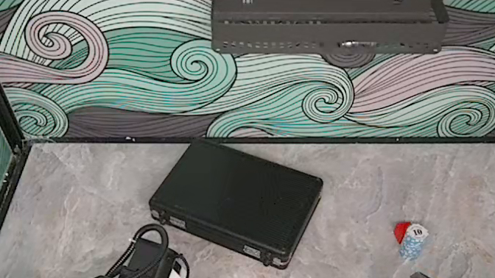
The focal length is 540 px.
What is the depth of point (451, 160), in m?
1.198
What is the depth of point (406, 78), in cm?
115.9
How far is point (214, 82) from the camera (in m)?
1.167
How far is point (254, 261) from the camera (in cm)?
102.0
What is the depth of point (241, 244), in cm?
100.1
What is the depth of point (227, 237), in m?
1.009
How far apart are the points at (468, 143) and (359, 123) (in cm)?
25.6
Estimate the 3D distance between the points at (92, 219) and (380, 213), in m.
0.593
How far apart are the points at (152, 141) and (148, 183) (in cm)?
13.0
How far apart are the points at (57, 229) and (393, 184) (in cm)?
71.0
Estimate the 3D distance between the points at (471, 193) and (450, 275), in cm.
22.3
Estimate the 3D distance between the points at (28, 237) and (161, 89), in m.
0.417
